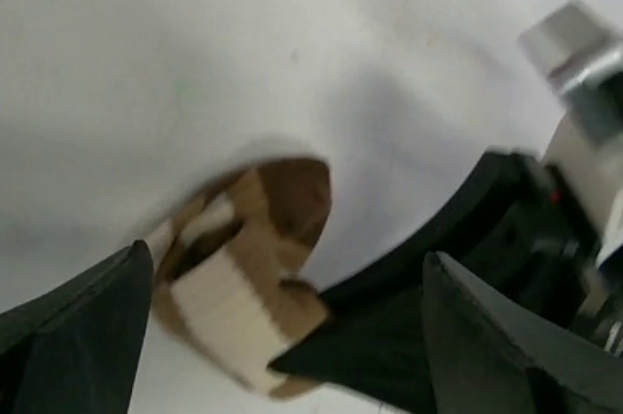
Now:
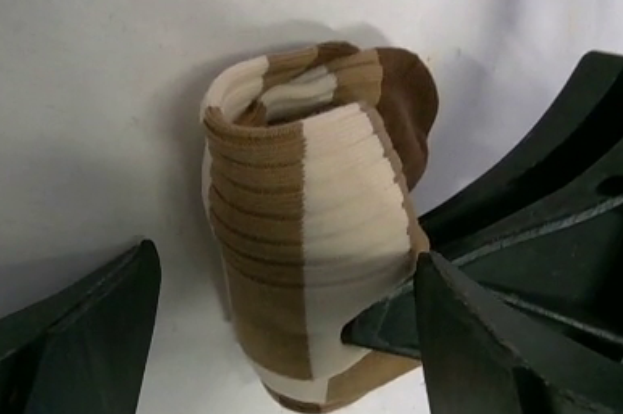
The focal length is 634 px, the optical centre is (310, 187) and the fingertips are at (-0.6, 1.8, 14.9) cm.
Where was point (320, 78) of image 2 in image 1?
[221, 204]
